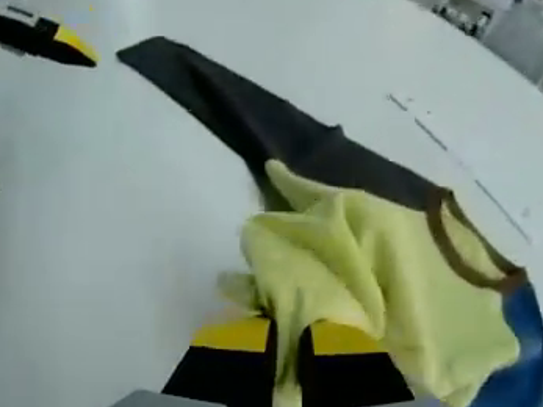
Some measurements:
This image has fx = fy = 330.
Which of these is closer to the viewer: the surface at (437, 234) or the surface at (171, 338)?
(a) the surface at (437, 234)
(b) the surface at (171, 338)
b
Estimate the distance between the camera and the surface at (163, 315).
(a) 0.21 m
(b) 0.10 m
a
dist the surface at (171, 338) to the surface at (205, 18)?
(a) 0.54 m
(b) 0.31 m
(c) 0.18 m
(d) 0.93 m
a
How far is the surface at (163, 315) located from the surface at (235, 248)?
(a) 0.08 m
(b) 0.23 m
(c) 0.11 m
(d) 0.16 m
a
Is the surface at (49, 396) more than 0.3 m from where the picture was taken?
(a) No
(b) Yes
a
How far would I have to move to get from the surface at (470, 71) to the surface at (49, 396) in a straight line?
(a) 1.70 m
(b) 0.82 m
b
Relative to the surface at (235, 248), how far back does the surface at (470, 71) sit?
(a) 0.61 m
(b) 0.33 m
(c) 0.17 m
b
